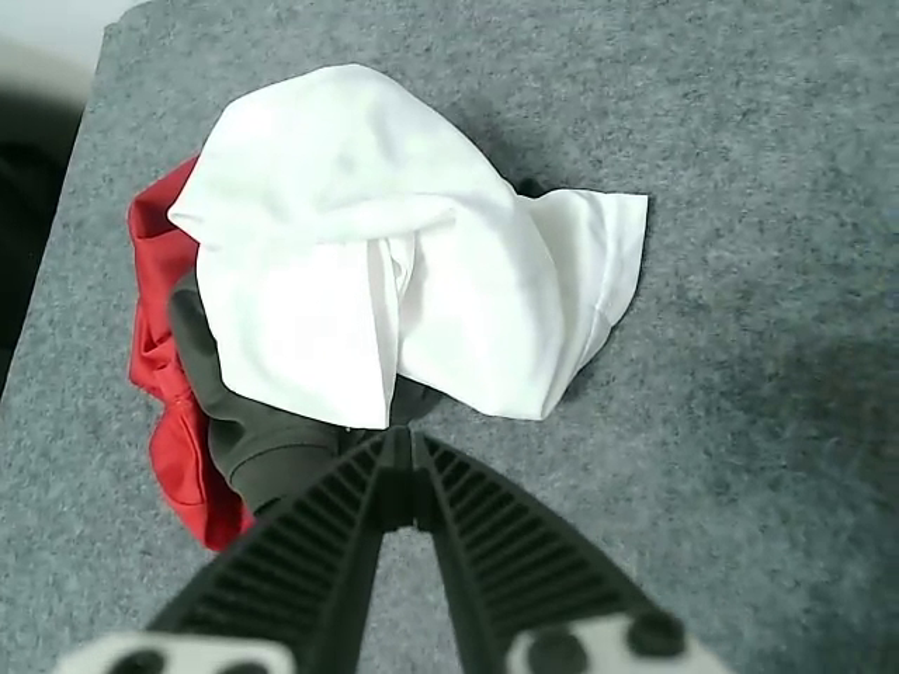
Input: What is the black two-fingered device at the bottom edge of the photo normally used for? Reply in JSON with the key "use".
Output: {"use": "gripping and picking up objects"}
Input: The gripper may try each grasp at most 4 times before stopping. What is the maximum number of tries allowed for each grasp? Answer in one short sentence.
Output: Each grasp may be tried at most 4 times.
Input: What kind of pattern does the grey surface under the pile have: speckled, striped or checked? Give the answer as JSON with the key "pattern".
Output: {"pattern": "speckled"}
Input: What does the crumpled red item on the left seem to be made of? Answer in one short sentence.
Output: It seems to be made of fabric.
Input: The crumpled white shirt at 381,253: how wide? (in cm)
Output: My estimate is 18.0 centimetres.
